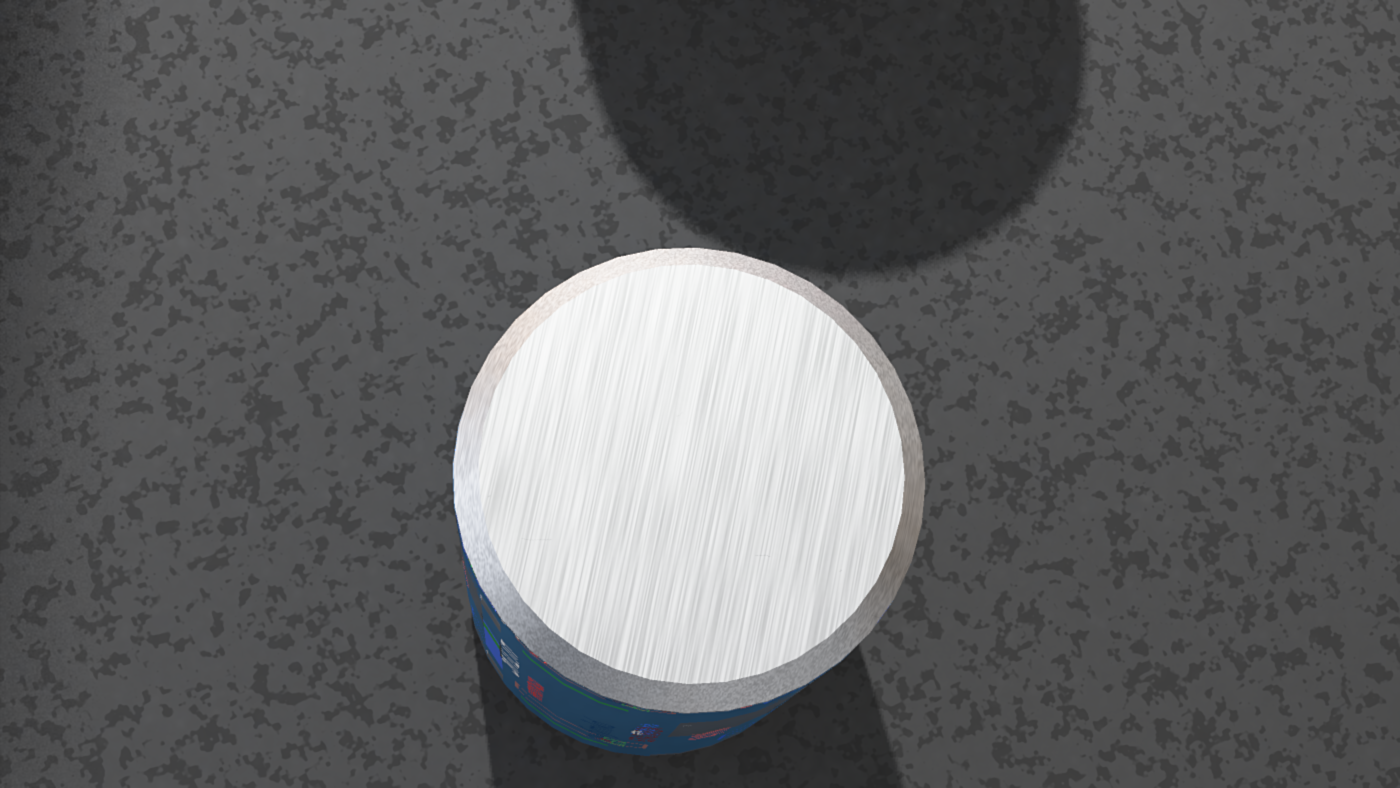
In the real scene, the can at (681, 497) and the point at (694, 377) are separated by 19 millimetres, point to point.
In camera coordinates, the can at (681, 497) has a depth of 331 millimetres.
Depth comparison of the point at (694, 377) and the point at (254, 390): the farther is the point at (254, 390).
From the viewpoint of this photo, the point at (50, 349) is 439 millimetres away.
